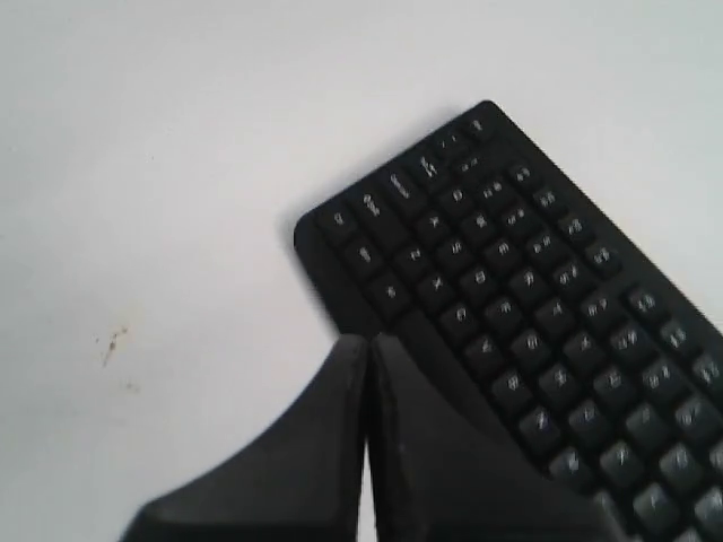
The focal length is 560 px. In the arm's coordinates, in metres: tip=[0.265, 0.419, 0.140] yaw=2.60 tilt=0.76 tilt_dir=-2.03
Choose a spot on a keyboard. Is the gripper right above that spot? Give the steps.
Keyboard: at (520, 294)
Spot straight below the gripper: (380, 448)
Gap right in the picture ≈ 0.068 m
Gap up in the picture ≈ 0.070 m
Picture right, in the arm's axes = (cos(yaw), sin(yaw)) = (cos(2.60), sin(2.60)) = (-0.857, 0.516)
Picture up, in the arm's axes = (-sin(yaw), cos(yaw)) = (-0.516, -0.857)
Move = gap right * picture right + gap up * picture up = 0.068 * (-0.857, 0.516) + 0.070 * (-0.516, -0.857) = (-0.094, -0.025) m
Goal = tip + move = (0.265, 0.419) + (-0.094, -0.025) = (0.171, 0.394) m
Distance to move = sqrt((-0.094)^2 + (-0.025)^2) = 0.097 m
Lined up (within 0.02 m)? 0.097 >= 0.02, so no
